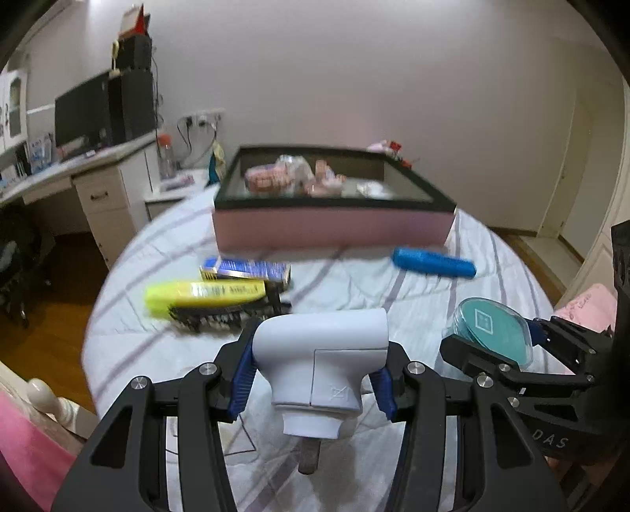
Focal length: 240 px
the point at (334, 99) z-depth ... 114 cm
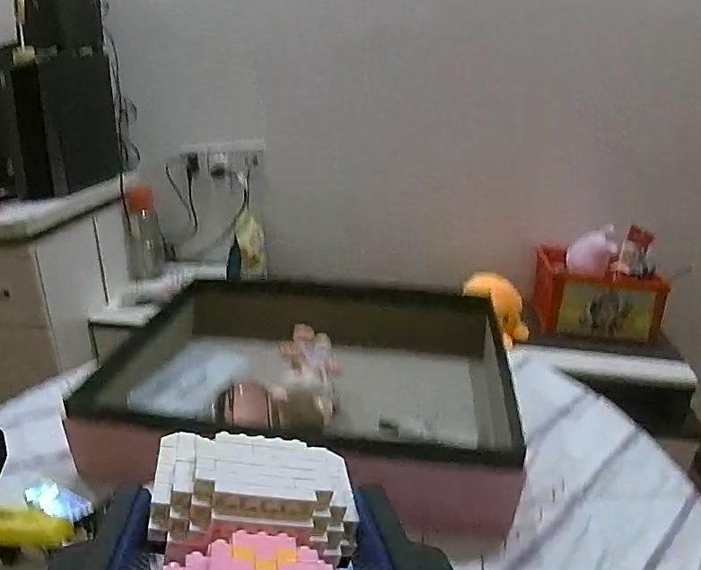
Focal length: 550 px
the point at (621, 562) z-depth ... 26 cm
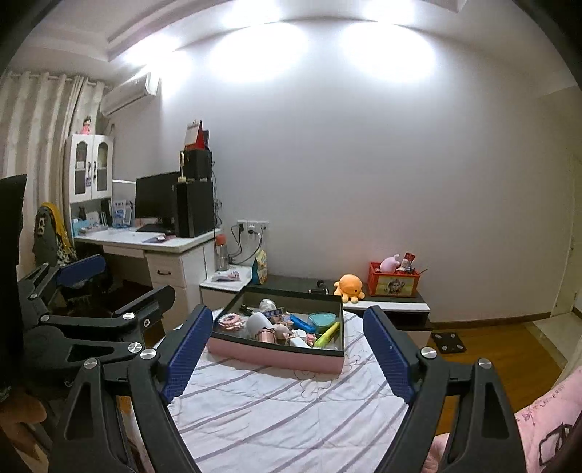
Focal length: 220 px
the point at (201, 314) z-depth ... 10 cm
